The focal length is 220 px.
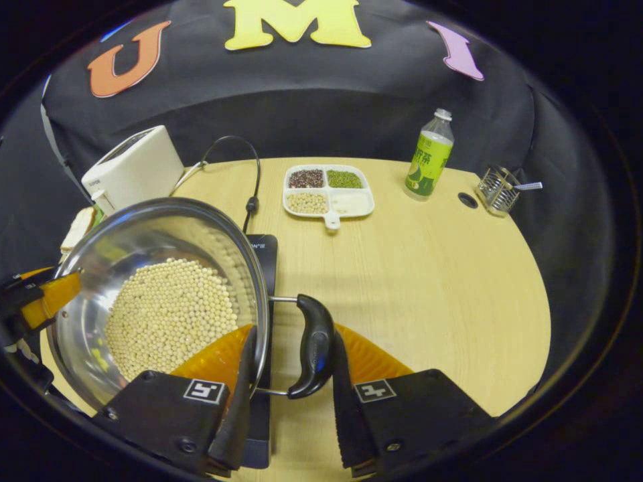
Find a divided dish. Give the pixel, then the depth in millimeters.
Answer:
[329,189], 375 millimeters

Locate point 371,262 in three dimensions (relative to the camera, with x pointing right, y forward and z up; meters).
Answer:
(0.074, 0.310, -0.035)

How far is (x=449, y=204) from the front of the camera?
0.411 metres

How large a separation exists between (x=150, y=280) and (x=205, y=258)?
0.083m

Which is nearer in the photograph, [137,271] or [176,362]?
[176,362]

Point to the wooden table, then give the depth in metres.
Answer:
(434, 281), 0.291 metres

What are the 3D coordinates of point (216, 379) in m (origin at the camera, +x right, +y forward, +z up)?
(-0.044, 0.069, -0.071)

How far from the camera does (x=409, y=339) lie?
0.771ft

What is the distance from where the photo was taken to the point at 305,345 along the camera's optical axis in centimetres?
12.2

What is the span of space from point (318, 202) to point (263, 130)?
29.8cm

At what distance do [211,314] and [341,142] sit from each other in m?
0.563

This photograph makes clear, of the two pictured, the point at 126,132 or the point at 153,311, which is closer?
the point at 153,311

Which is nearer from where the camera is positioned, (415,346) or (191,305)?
(191,305)

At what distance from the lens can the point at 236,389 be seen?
64 millimetres

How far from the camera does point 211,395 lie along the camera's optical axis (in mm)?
52

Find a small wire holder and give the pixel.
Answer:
(497, 189)

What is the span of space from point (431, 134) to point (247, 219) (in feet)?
1.178

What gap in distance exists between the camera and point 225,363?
8.5cm

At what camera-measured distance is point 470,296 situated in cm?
27.4

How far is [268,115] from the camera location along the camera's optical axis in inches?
17.24

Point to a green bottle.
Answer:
[429,157]
